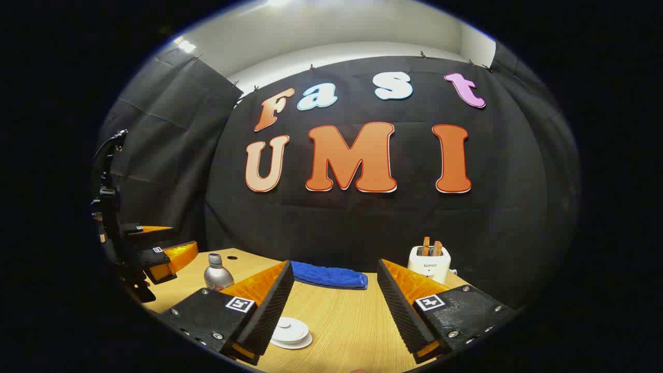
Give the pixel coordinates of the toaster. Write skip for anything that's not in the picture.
column 429, row 263

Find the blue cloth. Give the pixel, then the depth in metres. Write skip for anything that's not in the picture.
column 330, row 275, 0.53 m

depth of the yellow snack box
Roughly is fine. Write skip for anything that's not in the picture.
skip

